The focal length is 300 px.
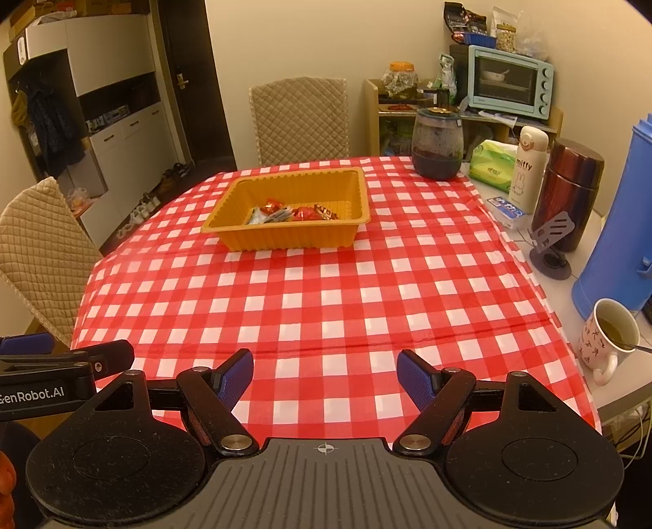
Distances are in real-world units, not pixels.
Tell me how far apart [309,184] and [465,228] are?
31.9 cm

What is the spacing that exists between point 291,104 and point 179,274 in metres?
1.030

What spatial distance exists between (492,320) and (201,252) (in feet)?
1.616

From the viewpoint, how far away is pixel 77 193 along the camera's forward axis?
1.722 m

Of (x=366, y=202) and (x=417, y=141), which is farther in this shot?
(x=417, y=141)

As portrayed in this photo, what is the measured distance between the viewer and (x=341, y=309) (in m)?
0.407

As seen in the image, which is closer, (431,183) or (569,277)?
(569,277)

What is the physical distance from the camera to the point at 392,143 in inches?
54.62

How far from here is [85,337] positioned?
0.401m

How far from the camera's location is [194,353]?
1.211 feet

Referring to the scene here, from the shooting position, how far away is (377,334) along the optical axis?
37.1 centimetres

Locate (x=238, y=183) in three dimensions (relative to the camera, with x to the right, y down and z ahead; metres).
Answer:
(-0.183, -0.207, 0.604)

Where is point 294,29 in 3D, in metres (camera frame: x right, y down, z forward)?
(-0.149, -1.214, 1.084)

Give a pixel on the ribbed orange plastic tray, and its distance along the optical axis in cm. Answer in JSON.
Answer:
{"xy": [285, 240], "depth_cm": 49.4}

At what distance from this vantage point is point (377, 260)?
473 millimetres

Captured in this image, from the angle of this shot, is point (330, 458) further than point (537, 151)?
No

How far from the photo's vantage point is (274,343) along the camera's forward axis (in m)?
0.375

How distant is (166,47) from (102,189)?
178.1cm
